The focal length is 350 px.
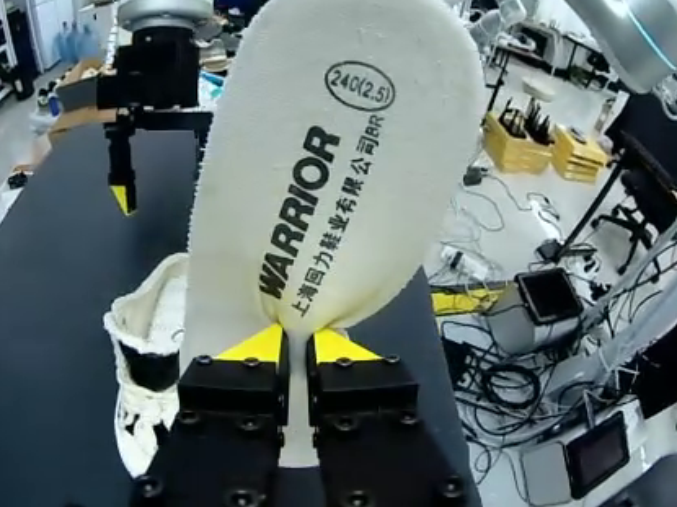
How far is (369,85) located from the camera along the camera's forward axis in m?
0.078

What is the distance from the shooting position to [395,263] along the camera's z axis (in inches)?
3.88

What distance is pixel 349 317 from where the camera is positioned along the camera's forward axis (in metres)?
0.108

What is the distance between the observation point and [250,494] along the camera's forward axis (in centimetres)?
5.0

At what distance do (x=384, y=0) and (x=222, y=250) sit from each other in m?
0.083

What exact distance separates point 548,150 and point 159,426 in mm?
2548

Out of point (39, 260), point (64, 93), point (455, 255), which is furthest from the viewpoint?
point (455, 255)

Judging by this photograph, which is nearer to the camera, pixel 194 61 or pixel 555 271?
pixel 194 61

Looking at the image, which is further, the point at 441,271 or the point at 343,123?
the point at 441,271

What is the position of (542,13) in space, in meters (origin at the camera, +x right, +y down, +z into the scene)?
(3.152, -3.285, 3.474)

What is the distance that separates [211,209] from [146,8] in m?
0.250

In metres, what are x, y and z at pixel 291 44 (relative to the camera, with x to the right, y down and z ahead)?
(-0.011, -0.052, 0.074)

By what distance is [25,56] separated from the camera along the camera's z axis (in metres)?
1.921

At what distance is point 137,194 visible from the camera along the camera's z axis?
1.562 ft

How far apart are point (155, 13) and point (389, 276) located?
0.938 ft

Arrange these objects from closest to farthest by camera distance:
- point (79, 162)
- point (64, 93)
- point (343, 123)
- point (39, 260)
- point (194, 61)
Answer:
1. point (343, 123)
2. point (194, 61)
3. point (39, 260)
4. point (79, 162)
5. point (64, 93)

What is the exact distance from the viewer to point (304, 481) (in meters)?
0.281

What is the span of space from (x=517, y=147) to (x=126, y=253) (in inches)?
87.64

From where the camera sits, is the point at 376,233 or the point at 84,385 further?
the point at 84,385

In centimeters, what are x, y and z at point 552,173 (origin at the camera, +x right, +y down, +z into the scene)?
(164.4, -53.4, 221.4)

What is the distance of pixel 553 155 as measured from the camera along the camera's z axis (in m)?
2.260

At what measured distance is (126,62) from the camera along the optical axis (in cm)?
23.0

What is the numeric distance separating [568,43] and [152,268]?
5988mm
